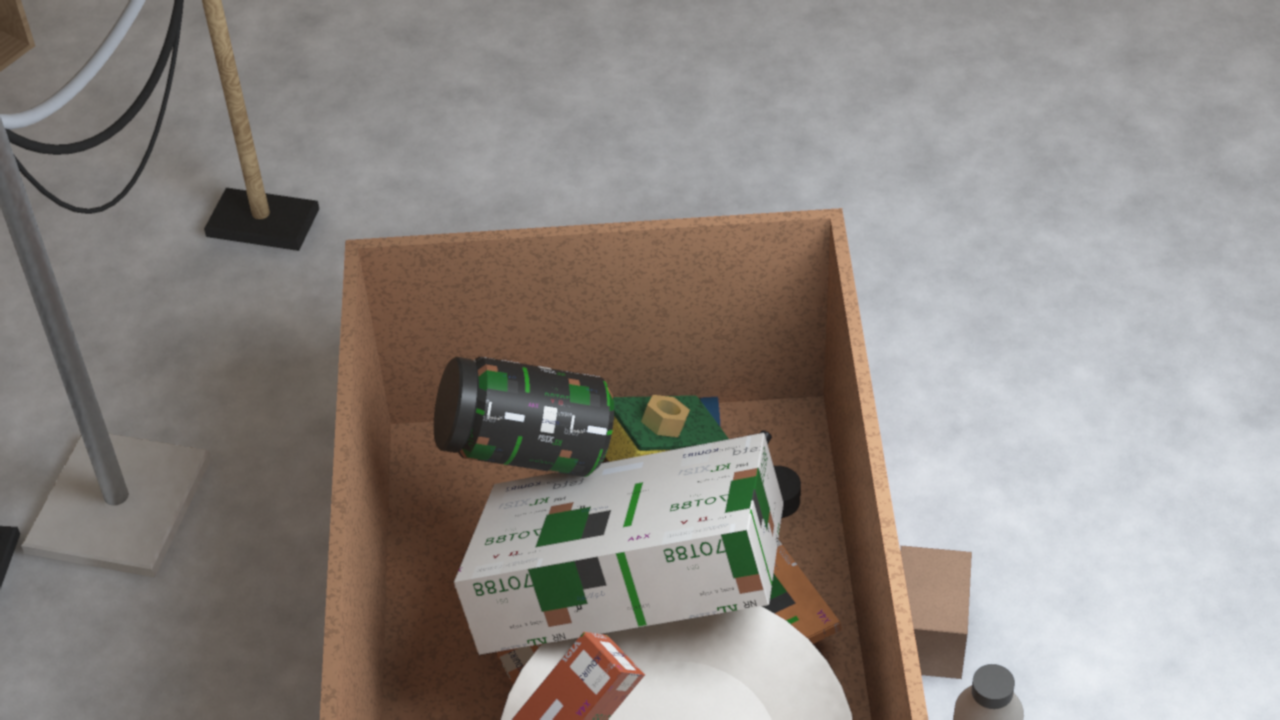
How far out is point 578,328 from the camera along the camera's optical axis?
1.806 m

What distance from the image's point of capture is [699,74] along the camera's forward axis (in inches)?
86.09

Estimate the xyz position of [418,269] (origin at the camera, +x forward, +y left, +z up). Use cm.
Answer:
(174.5, 17.9, 7.3)

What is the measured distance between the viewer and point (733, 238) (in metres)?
1.738

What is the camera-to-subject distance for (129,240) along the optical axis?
2.055 meters

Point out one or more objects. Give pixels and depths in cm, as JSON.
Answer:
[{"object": "jar", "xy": [523, 415], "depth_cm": 160.7}, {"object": "nut", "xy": [665, 416], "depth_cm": 172.1}]

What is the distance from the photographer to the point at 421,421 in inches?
74.16

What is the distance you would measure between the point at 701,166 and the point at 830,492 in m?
0.422

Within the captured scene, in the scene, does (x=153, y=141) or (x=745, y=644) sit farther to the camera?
(x=153, y=141)

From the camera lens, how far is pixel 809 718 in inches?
61.14

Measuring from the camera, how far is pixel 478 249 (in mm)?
1731

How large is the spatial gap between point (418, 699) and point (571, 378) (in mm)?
285

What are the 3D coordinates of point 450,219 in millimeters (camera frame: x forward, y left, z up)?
(2058, 181, 134)

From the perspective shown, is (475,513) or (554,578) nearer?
(554,578)

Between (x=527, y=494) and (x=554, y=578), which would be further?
(x=527, y=494)

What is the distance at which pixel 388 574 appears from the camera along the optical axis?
5.823ft

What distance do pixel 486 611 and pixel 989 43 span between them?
0.938 metres

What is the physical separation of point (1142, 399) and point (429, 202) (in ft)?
2.282
